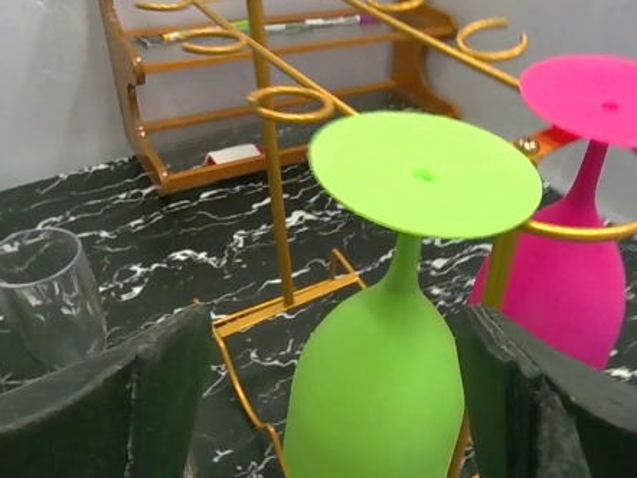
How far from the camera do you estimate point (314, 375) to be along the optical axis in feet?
0.764

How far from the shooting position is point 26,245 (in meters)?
0.359

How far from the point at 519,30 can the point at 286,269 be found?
531mm

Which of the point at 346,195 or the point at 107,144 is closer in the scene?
the point at 346,195

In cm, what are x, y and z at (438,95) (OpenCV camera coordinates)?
(20.4, -24.3, 95.1)

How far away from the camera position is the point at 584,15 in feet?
2.284

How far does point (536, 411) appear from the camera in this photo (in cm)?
9.3

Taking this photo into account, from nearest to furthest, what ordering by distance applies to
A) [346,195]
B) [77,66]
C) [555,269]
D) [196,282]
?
[346,195] → [555,269] → [196,282] → [77,66]

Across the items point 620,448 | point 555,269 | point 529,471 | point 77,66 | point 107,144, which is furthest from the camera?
point 107,144

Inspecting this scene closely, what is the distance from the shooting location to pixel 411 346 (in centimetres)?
21.0

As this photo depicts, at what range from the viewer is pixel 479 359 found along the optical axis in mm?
130

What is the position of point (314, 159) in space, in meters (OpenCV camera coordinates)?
(-0.001, -0.024, 0.174)

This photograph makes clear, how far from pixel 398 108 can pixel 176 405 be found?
0.894m

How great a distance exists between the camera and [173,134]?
85.8 cm

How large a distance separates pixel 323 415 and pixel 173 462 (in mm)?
110

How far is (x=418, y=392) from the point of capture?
210 millimetres

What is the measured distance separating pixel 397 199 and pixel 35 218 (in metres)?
0.670

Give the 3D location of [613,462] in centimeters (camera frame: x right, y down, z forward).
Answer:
(3.6, 2.8, 6.6)

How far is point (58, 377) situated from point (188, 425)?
0.153 ft

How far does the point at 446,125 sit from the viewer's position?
20.2cm

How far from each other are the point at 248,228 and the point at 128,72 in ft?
0.779

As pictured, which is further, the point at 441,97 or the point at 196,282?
the point at 441,97

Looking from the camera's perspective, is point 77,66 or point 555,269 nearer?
point 555,269
